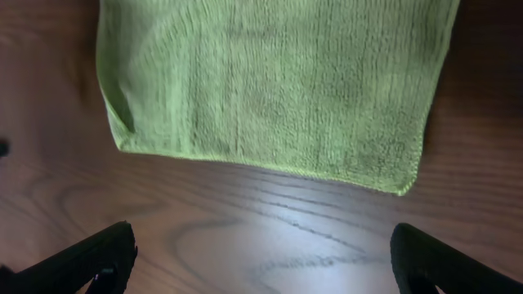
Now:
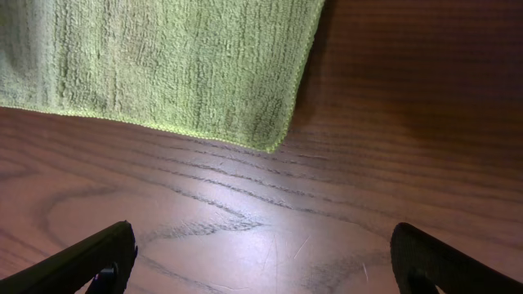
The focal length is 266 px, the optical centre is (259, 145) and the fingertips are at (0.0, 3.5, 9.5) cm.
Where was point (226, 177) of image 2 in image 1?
[344, 213]
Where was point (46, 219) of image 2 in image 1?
[175, 246]
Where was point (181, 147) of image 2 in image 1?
[297, 185]
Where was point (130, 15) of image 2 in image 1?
[250, 75]
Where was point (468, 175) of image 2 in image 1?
out of view
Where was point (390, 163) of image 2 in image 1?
out of view
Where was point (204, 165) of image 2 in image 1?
[321, 201]
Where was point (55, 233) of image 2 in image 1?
[183, 258]
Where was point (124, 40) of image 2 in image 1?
[246, 95]
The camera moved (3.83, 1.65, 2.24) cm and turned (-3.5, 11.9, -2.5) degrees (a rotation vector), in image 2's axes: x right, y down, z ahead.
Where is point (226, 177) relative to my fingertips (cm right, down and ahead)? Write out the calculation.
In image 1: (344, 213)
Lens distortion: small
Corrected for the turn = (344, 213) rotated by (3.5, -11.9, 2.5) degrees = (283, 196)
Shift in x = 283 - 226 = 57 px
Pixels from centre = 283 - 259 = 24 px
Depth = (focal length * move right - pixels from centre * move ahead) / shift = (266 * 3.83 - 24 * 2.24) / 57 = (1018.78 - 53.76) / 57 = 965.02 / 57 = 16.9 cm
Right of the camera = (x - centre x) * depth / focal length = (226 - 259) * 16.9 / 266 = -2.1 cm
Down from the camera = (y - centre y) * depth / focal length = (177 - 145) * 16.9 / 266 = 2.0 cm
From the fingertips = (right, down, depth) - fingertips = (-2.1, 2.0, 16.9) - (0.0, 3.5, 9.5) = (-2.1, -1.5, 7.4) cm
Between the fingers? no
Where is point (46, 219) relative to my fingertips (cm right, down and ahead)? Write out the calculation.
In image 1: (175, 246)
Lens distortion: small
Corrected for the turn = (175, 246) rotated by (3.5, -11.9, 2.5) degrees = (107, 231)
Shift in x = 107 - 46 = 61 px
Pixels from centre = 107 - 259 = -152 px
Depth = (focal length * move right - pixels from centre * move ahead) / shift = (266 * 3.83 - (-152) * 2.24) / 61 = (1018.78 - (-340.48)) / 61 = 1359.26 / 61 = 22.3 cm
Right of the camera ~ -18.1 cm
Down from the camera ~ 6.2 cm
From the fingertips = (right, down, depth) - fingertips = (-18.1, 6.2, 22.3) - (0.0, 3.5, 9.5) = (-18.1, 2.7, 12.8) cm
Between the fingers? no
